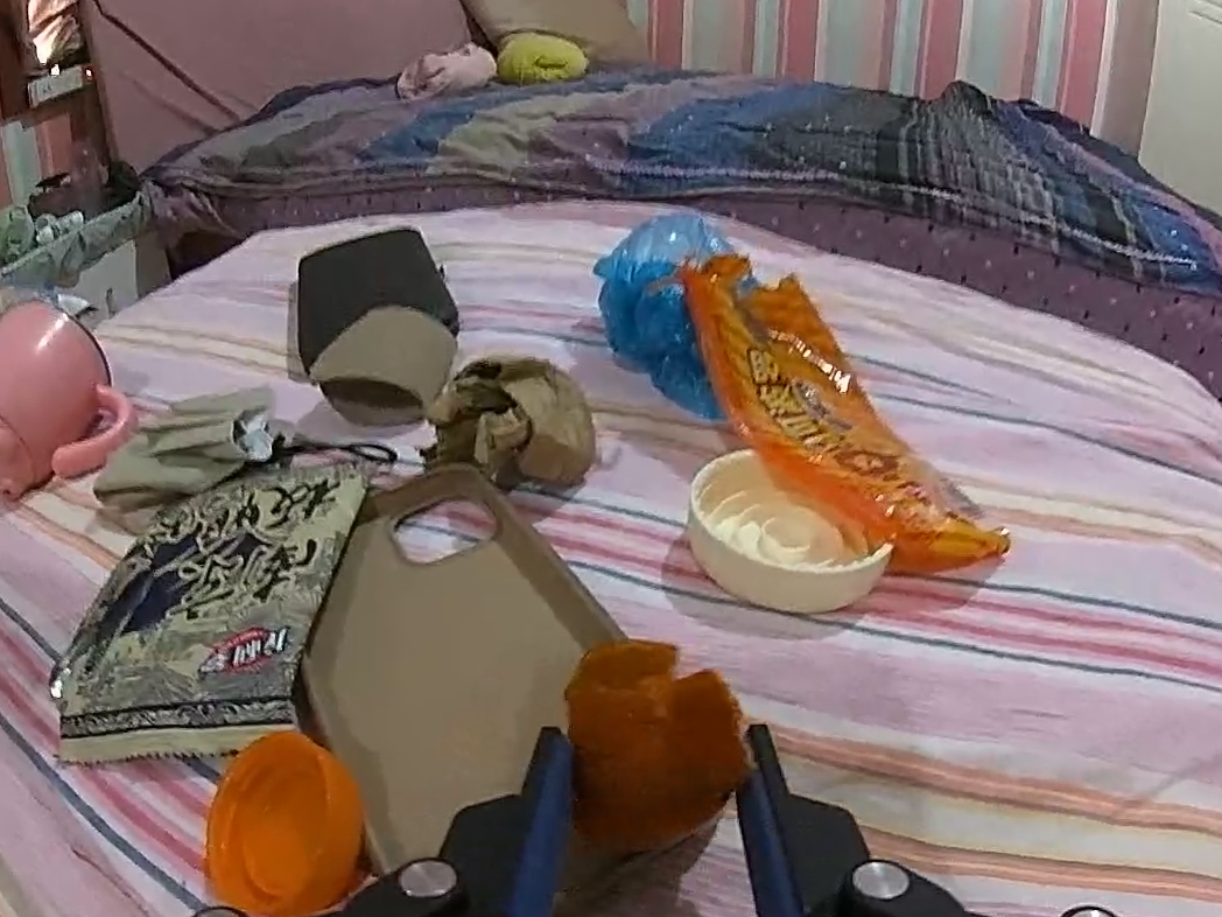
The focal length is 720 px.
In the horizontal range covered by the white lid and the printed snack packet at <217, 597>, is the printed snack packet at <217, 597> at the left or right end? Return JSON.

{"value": "left"}

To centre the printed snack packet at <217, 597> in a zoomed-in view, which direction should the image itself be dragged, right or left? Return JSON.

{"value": "right"}

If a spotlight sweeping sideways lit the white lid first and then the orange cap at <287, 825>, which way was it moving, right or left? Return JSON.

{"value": "left"}

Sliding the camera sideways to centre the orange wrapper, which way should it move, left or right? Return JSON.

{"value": "right"}

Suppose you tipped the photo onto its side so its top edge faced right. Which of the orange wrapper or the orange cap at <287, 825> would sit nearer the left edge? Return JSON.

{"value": "the orange cap"}

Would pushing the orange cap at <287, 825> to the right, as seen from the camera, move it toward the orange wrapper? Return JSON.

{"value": "yes"}

